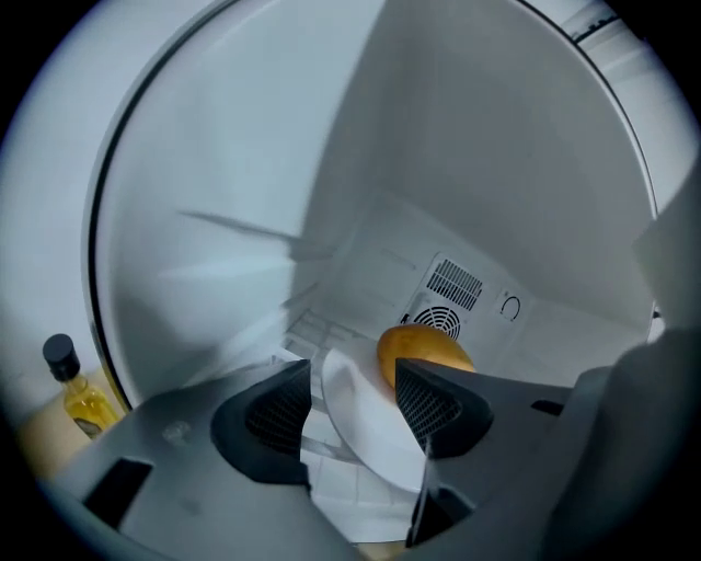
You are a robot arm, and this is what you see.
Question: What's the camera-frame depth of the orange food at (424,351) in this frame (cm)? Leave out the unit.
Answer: 12.0

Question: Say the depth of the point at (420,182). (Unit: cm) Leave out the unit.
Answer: 18.5

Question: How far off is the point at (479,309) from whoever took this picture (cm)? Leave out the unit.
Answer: 21.4

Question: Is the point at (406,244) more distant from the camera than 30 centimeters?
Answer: no

